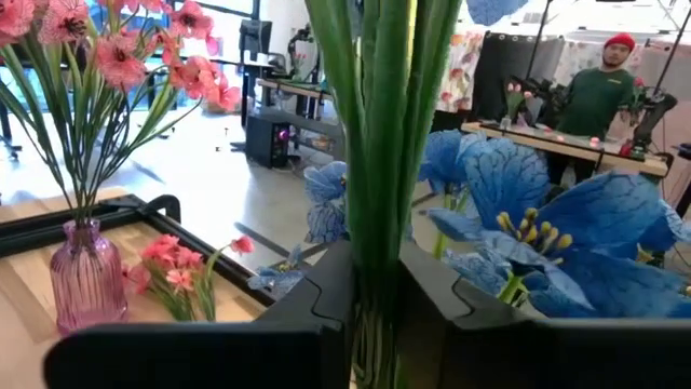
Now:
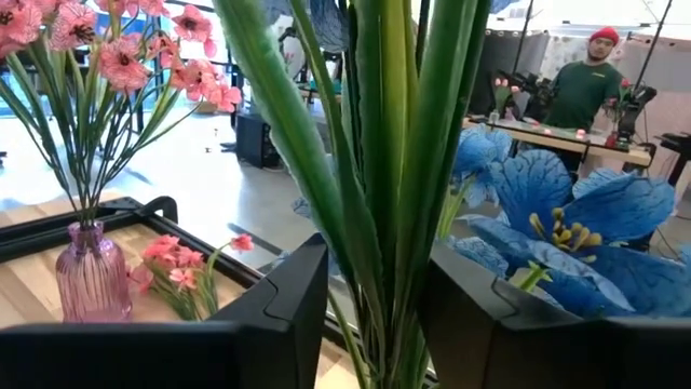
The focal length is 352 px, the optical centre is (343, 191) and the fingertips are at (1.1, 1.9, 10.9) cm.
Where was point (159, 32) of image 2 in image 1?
[156, 28]
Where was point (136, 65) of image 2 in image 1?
[133, 61]
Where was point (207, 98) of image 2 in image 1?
[206, 97]
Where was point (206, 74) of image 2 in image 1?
[204, 71]
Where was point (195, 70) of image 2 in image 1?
[194, 68]
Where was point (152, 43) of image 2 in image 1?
[150, 39]
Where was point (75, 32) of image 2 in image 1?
[65, 26]
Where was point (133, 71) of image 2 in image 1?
[129, 68]
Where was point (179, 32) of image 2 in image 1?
[178, 29]
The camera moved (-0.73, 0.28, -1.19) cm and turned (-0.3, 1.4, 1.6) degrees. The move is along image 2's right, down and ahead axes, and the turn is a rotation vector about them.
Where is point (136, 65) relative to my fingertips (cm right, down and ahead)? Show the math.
Same point in image 1: (133, 61)
Lens distortion: small
Without the rotation = (133, 61) rotated by (0.3, -1.4, -1.6) degrees = (117, 63)
Parallax in x = 117 - 136 = -19 px
Pixels from centre = 117 - 343 = -226 px
Depth = (focal length * move right - pixels from centre * move ahead) / parallax = (352 * (-0.73) - (-226) * (-1.19)) / (-19) = (-256.96 - 268.94) / (-19) = -525.9 / (-19) = 27.7 cm
Right of the camera ≈ -16.5 cm
Down from the camera ≈ -10.0 cm
From the fingertips = (right, down, depth) - fingertips = (-16.5, -10.0, 27.7) - (1.1, 1.9, 10.9) = (-17.6, -11.9, 16.8) cm
Would the fingertips close on that exact spot? no
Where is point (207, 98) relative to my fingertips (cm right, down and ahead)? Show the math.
Same point in image 1: (206, 97)
Lens distortion: small
Without the rotation = (206, 97) rotated by (0.3, -1.4, -1.6) degrees = (193, 98)
Parallax in x = 193 - 207 = -14 px
Pixels from centre = 193 - 343 = -150 px
Depth = (focal length * move right - pixels from centre * move ahead) / parallax = (352 * (-0.73) - (-150) * (-1.19)) / (-14) = (-256.96 - 178.5) / (-14) = -435.46 / (-14) = 31.1 cm
Right of the camera = (x - centre x) * depth / focal length = (207 - 343) * 31.1 / 352 = -12.0 cm
Down from the camera = (y - centre y) * depth / focal length = (98 - 191) * 31.1 / 352 = -8.2 cm
From the fingertips = (right, down, depth) - fingertips = (-12.0, -8.2, 31.1) - (1.1, 1.9, 10.9) = (-13.1, -10.1, 20.2) cm
Would the fingertips close on that exact spot? no
